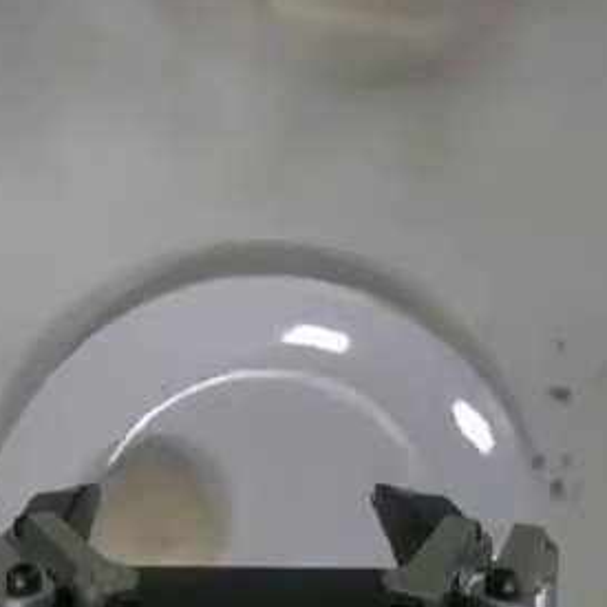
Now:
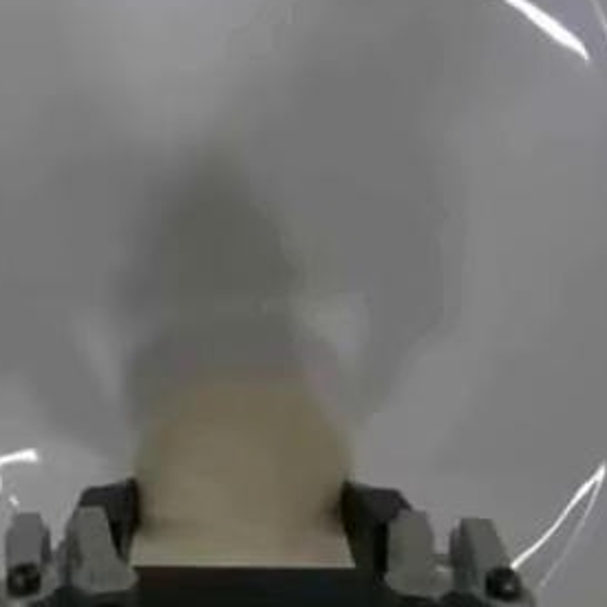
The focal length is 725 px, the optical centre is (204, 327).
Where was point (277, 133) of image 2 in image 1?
[325, 485]
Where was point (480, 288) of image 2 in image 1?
hidden
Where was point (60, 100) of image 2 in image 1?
[203, 453]
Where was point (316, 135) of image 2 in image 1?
[348, 489]
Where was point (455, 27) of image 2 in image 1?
[437, 438]
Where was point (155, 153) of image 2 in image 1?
[253, 489]
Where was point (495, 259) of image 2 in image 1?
hidden
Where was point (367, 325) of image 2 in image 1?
hidden
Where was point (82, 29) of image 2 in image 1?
[222, 415]
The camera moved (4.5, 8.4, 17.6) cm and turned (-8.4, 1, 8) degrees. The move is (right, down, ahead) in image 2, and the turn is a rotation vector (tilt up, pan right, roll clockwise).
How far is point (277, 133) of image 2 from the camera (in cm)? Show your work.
In image 1: (325, 485)
Lens distortion: small
With the camera's turn undone = (325, 485) rotated by (8.4, -1, -8) degrees = (323, 359)
Disparity in y = 359 - 133 = 226 px
Pixels from centre = 359 - 327 = 32 px
Depth = (focal length × move down - pixels from centre × move ahead) / disparity = (725 × 8.4 - 32 × 17.6) / 226 = (6090 - 563.2) / 226 = 5526.8 / 226 = 24.5 cm
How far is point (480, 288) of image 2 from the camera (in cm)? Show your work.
In image 1: hidden, so can't triangulate
Depth ≈ 25.6 cm
